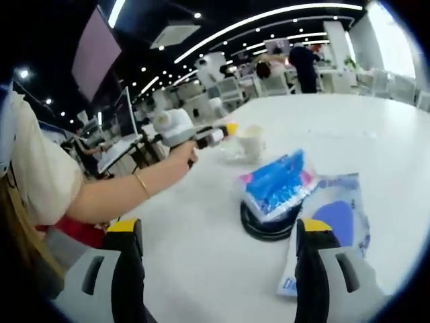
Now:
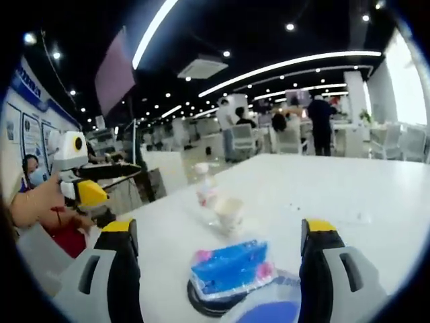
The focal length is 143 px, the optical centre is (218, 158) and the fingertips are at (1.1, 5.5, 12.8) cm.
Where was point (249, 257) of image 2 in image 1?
[289, 167]
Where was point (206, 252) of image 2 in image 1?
[247, 175]
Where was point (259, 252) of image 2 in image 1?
[297, 161]
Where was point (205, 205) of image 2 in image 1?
[227, 138]
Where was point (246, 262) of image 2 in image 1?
[287, 173]
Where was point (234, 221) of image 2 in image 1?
[260, 146]
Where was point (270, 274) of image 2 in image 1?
[312, 181]
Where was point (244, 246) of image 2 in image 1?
[278, 162]
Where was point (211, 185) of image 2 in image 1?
[225, 120]
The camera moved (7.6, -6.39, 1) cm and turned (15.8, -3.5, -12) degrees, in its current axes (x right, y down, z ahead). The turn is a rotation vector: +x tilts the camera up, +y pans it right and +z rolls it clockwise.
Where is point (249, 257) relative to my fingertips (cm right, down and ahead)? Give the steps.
Same point in image 1: (289, 167)
Lens distortion: significant, but it mostly cancels in the depth
With the camera's turn undone = (289, 167) rotated by (-15.8, 3.5, 12) degrees = (298, 227)
Parallax in x = 298 - 249 = 49 px
Pixels from centre = 298 - 218 = 80 px
Depth = (focal length × move right - pixels from centre × move ahead) / parallax = (143 × 7.6 - 80 × 1) / 49 = (1086.8 - 80) / 49 = 1006.8 / 49 = 20.5 cm
Right of the camera ≈ 5.6 cm
Down from the camera ≈ 17.5 cm
Offset = (right, down, depth) - fingertips = (5.6, 17.5, 20.5) - (1.1, 5.5, 12.8) = (4.5, 12.0, 7.7) cm
Between the fingers? no
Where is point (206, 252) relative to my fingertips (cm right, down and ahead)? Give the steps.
Same point in image 1: (247, 175)
Lens distortion: significant, but it mostly cancels in the depth
With the camera's turn undone = (247, 175) rotated by (-15.8, 3.5, 12) degrees = (250, 225)
Parallax in x = 250 - 206 = 44 px
Pixels from centre = 250 - 218 = 32 px
Depth = (focal length × move right - pixels from centre × move ahead) / parallax = (143 × 7.6 - 32 × 1) / 44 = (1086.8 - 32) / 44 = 1054.8 / 44 = 24.0 cm
Right of the camera ≈ -2.3 cm
Down from the camera ≈ 18.5 cm
Offset = (right, down, depth) - fingertips = (-2.3, 18.5, 24.0) - (1.1, 5.5, 12.8) = (-3.4, 13.0, 11.2) cm
Between the fingers? no
